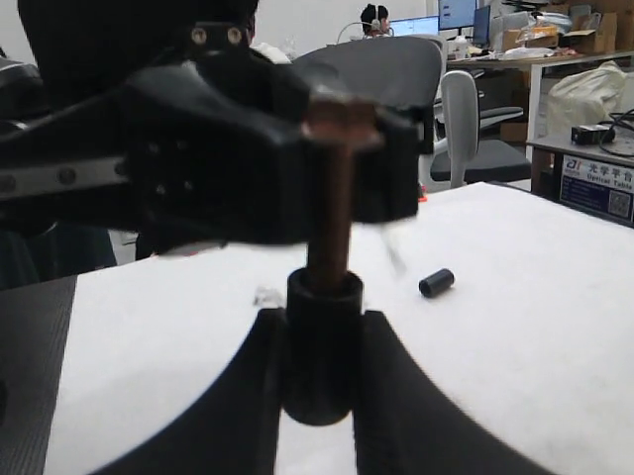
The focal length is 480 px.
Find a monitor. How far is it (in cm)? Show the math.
Pixel: (450, 22)
Edges: (439, 15), (474, 15)
Apparent size = 474 − 439 = 35 px
True size ≈ 28.6 cm
Distance from the camera = focal length × true size ÷ apparent size = 480 × 28.6 ÷ 35 = 392.2 cm
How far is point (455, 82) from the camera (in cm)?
109.4
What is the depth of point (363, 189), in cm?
10.5
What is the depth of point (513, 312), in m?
0.412
